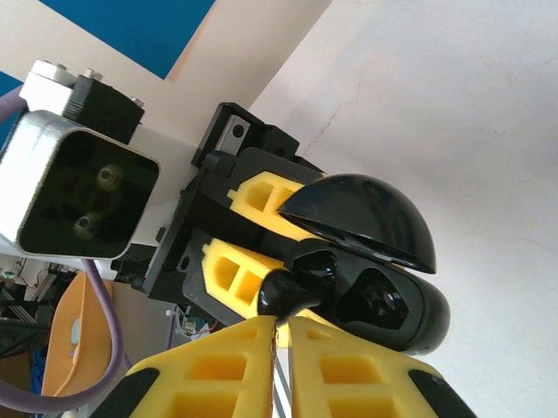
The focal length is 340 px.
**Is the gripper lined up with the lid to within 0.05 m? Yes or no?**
yes

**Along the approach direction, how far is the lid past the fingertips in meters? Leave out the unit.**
0.012

